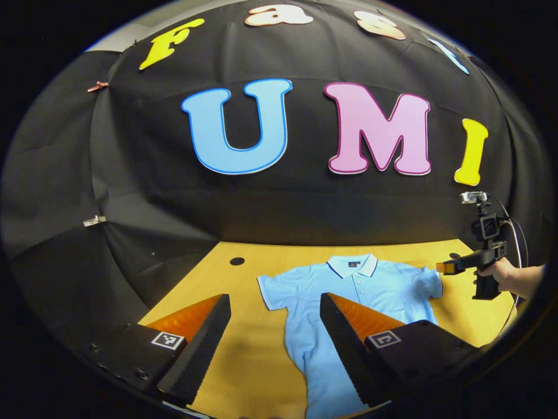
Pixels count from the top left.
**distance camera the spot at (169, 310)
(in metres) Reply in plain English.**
The depth of the spot at (169, 310) is 0.372m.

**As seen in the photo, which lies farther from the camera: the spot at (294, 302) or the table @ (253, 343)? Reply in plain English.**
Out of the spot at (294, 302) and the table @ (253, 343), the one further from the camera is the spot at (294, 302).

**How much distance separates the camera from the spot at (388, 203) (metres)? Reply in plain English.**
The camera is separated from the spot at (388, 203) by 0.533m.

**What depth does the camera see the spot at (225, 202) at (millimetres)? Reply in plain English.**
The z-distance from the camera to the spot at (225, 202) is 601mm.

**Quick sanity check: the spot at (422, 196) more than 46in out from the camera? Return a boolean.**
False

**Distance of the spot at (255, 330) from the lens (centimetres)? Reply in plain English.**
The distance from the camera to the spot at (255, 330) is 34.1cm.

